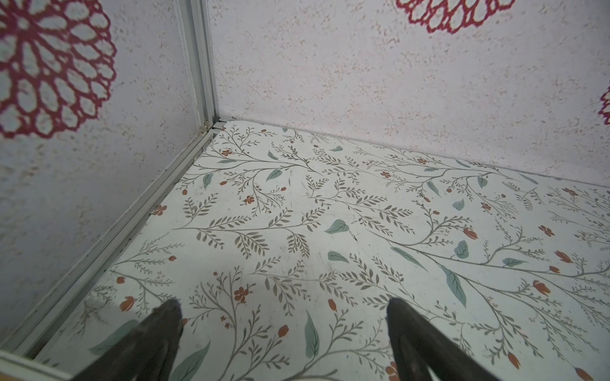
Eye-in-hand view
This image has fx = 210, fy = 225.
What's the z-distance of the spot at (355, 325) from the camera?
190 millimeters
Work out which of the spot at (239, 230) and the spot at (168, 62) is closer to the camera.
the spot at (239, 230)
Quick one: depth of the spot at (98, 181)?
262 millimeters
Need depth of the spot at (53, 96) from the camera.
203 millimeters
